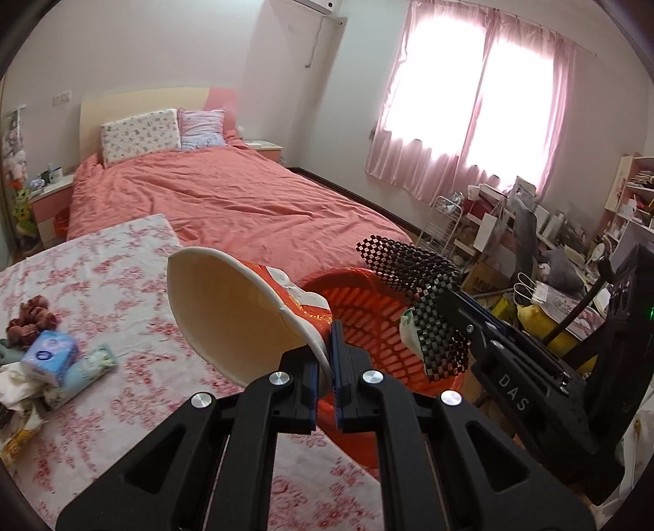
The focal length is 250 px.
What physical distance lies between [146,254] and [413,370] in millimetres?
490

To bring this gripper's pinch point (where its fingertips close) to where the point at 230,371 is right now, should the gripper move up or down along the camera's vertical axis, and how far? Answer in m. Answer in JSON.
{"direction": "down", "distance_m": 0.021}

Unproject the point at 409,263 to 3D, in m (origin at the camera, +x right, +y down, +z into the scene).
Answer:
(0.068, -0.003, 0.198)

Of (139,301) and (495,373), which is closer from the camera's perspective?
(495,373)

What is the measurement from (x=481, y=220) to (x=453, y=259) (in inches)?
17.82

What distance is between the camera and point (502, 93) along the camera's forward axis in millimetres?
1388

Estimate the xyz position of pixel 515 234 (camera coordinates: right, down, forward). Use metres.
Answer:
(1.040, -0.178, 1.095)

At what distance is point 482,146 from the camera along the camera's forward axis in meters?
1.718

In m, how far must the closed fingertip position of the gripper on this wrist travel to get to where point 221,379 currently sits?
0.150

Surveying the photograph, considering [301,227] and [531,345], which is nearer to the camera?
[531,345]

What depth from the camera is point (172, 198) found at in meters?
1.022

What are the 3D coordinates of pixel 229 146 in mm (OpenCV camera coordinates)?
(-831, -1034, 1875)

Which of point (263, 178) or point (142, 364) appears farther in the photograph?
point (263, 178)

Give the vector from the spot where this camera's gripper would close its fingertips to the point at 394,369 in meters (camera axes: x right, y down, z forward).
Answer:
(0.132, 0.163, 0.319)

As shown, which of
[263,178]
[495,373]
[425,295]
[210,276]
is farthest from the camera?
[263,178]

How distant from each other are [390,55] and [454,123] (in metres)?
1.078

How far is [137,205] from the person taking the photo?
2.925 feet

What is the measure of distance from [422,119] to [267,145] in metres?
1.581

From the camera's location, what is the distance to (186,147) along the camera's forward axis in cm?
163.9

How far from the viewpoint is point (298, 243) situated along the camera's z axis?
90.2cm

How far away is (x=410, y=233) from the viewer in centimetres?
249.1

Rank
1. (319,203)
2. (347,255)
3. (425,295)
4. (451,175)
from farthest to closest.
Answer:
(451,175) → (319,203) → (347,255) → (425,295)

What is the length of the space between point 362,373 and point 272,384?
0.030 meters

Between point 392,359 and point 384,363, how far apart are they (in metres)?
0.021

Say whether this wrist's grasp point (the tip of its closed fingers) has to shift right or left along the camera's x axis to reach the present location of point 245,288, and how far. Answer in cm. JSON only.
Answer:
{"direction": "left", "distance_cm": 4.0}

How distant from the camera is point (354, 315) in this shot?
1.531 feet

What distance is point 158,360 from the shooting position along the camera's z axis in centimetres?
20.3
